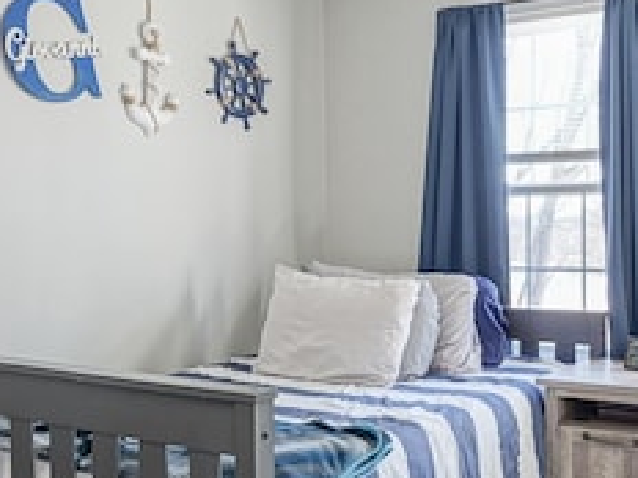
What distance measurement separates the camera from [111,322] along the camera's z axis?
3277mm

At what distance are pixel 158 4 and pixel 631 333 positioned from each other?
2.19 m

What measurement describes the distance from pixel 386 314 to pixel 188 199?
987 mm

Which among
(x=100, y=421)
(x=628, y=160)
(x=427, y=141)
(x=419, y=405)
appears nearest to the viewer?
(x=100, y=421)

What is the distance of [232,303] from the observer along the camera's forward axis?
3.77 meters

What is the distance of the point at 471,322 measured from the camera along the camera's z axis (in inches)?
129

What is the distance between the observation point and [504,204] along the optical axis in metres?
3.54

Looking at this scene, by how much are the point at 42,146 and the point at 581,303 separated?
2.10m

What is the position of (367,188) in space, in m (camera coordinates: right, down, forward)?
(0.24, -0.23, 4.03)

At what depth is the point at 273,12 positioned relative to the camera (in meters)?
3.96

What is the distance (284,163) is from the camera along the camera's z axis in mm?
4045

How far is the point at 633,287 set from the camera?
3159mm

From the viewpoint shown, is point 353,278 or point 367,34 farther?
point 367,34

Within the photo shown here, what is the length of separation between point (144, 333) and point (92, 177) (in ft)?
2.04

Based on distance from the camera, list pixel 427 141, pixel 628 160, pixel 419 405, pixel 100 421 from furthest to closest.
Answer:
pixel 427 141
pixel 628 160
pixel 419 405
pixel 100 421

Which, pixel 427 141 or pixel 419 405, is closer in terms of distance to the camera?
pixel 419 405

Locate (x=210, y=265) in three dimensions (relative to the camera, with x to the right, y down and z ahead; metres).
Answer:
(-0.42, 0.11, 3.67)

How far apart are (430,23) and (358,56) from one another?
1.33ft

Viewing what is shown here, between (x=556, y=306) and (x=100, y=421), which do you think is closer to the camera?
(x=100, y=421)

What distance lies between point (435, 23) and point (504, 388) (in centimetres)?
172

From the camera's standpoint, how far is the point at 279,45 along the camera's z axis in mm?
3995

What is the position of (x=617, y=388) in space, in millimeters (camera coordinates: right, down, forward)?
(973, 488, 2707)

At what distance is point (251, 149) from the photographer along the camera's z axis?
3.86m
